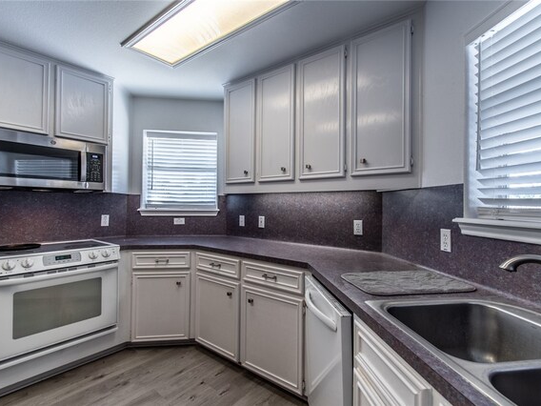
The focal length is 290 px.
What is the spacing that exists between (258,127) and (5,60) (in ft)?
6.00

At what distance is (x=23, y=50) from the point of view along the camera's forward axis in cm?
211

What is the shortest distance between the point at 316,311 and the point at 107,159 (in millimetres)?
2270

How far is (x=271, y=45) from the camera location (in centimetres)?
204

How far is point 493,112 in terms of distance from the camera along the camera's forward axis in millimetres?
1161

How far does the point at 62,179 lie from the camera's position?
2.26 metres

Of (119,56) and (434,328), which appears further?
(119,56)

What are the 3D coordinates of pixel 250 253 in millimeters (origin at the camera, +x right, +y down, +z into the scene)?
(-142, 357, 2005)

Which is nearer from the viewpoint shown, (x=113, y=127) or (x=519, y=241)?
(x=519, y=241)

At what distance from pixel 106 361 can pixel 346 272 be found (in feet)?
6.80

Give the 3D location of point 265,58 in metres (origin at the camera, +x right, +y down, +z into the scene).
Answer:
(-0.04, -1.12, 2.22)

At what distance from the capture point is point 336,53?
1941 millimetres

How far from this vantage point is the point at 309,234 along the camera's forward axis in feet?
7.98

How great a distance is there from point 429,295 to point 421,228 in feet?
2.04

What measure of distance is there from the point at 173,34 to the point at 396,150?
160 centimetres

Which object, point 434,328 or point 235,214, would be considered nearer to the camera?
point 434,328

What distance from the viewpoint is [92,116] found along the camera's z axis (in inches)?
97.8

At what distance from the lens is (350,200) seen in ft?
7.22

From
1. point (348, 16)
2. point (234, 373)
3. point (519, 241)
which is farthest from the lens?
point (234, 373)

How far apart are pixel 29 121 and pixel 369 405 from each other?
2.72 metres

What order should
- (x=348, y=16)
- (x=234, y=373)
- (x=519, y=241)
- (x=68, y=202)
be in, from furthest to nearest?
(x=68, y=202)
(x=234, y=373)
(x=348, y=16)
(x=519, y=241)

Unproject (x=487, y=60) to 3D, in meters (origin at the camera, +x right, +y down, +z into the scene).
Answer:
(0.92, -0.61, 1.20)

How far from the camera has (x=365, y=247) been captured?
2.10 meters
